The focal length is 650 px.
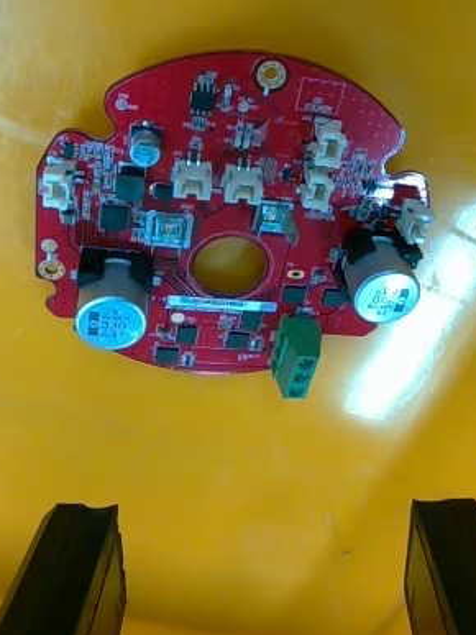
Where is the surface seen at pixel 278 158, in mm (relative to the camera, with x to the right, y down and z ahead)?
(9, -35, 140)

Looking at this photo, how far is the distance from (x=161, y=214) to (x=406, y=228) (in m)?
0.057

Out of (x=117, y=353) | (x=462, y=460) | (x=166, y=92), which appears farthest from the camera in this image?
(x=462, y=460)

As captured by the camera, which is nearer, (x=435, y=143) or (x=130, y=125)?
(x=130, y=125)

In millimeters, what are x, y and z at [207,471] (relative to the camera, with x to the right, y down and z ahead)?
(-9, 46, 207)

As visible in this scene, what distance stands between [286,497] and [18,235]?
0.391 ft

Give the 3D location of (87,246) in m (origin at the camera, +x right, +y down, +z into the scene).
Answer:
(-0.035, -0.017, 0.151)

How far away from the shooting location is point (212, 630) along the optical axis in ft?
0.826

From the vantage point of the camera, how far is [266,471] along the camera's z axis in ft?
0.688

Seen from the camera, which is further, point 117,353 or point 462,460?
point 462,460

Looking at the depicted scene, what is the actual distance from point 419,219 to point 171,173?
0.189 feet

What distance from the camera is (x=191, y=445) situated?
0.201 metres

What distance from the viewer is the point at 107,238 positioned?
0.150 metres

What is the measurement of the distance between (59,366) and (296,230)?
0.249 ft

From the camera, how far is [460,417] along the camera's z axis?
20.6 centimetres

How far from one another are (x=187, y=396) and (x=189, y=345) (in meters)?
0.021

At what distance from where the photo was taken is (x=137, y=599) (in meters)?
0.238

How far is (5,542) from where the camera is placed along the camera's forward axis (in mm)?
216

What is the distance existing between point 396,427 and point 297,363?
0.058m

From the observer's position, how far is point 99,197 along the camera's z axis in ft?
0.468

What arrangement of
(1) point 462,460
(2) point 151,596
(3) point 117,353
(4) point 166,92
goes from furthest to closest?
(2) point 151,596, (1) point 462,460, (3) point 117,353, (4) point 166,92

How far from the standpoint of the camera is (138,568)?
0.751ft
